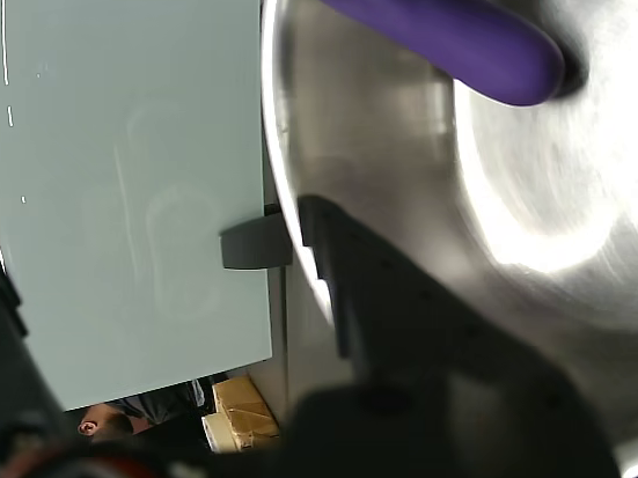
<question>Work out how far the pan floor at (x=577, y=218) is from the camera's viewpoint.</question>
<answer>19.2 centimeters</answer>
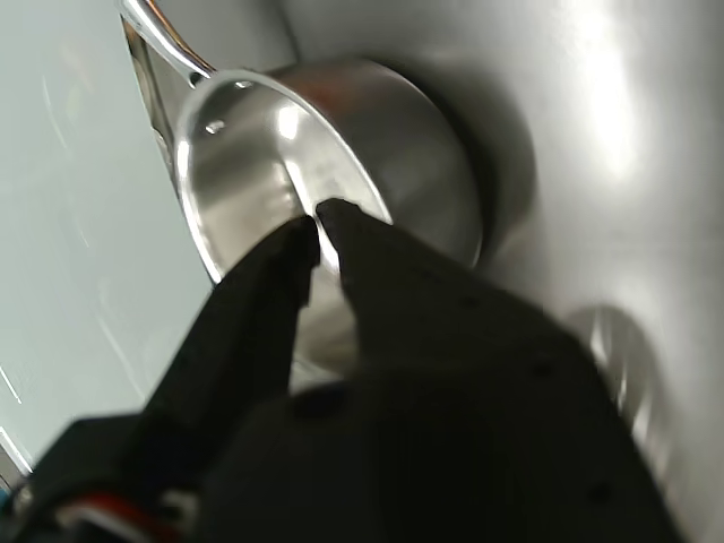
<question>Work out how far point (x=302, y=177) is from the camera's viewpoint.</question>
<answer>39.1 centimeters</answer>
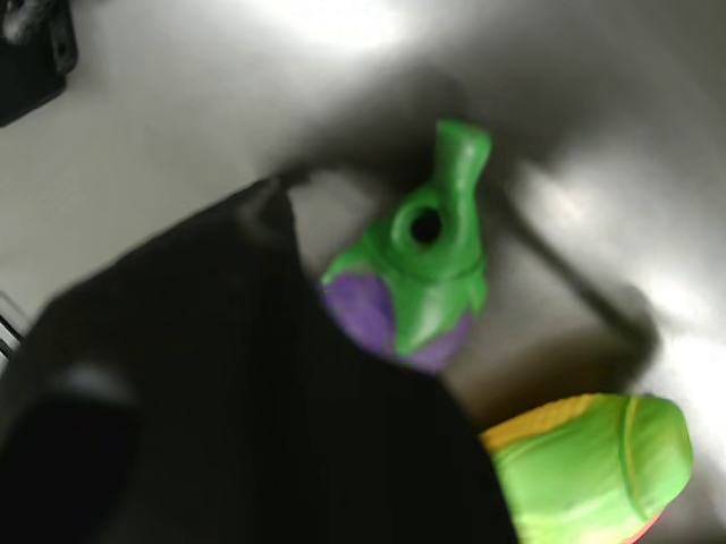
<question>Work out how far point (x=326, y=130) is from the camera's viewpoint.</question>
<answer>11.4 centimeters</answer>
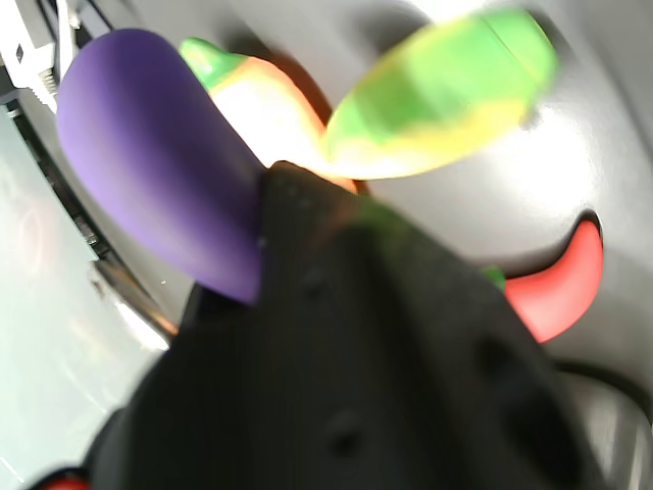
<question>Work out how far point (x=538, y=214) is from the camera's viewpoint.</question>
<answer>19.4 centimeters</answer>
